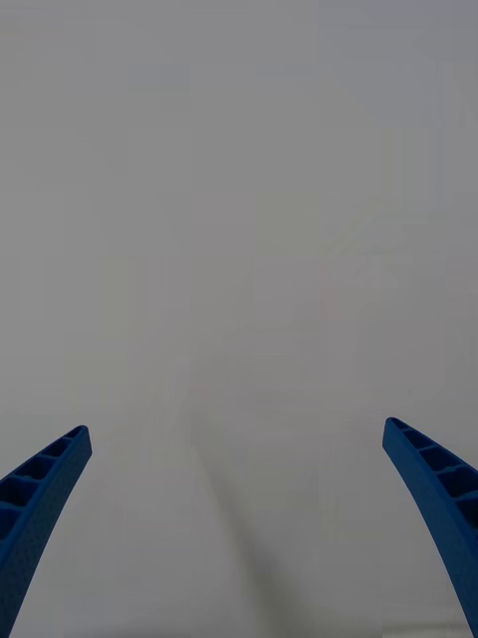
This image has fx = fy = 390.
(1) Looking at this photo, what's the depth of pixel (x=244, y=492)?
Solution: approx. 23.9 cm
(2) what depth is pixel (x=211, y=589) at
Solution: approx. 24.4 cm
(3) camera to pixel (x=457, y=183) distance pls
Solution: approx. 25.1 cm
